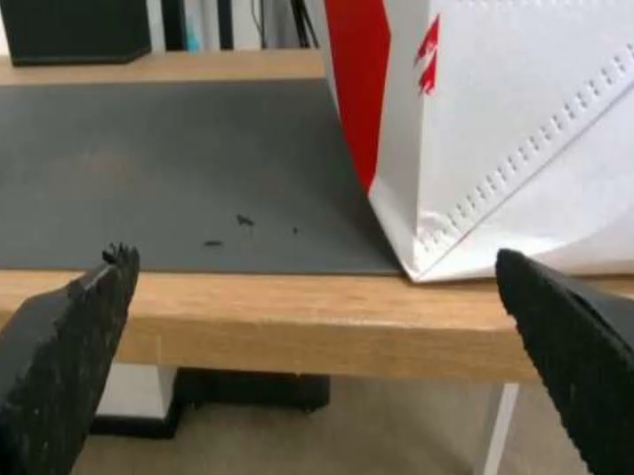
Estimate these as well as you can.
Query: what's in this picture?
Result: A white and red bag-like item stands at the right of a wood-edged table with a dark gray mat, seen between two worn black gripper fingers.
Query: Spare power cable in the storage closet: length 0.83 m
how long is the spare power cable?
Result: 0.83 m
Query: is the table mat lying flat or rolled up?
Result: The mat is lying flat on the table.
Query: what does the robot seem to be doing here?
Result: It looks like the gripper is working near a tabletop item, maybe to pick it up or put something in it, but the exact task isn't clear.
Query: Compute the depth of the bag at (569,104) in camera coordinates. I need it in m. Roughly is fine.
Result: Approx. 0.18 m.
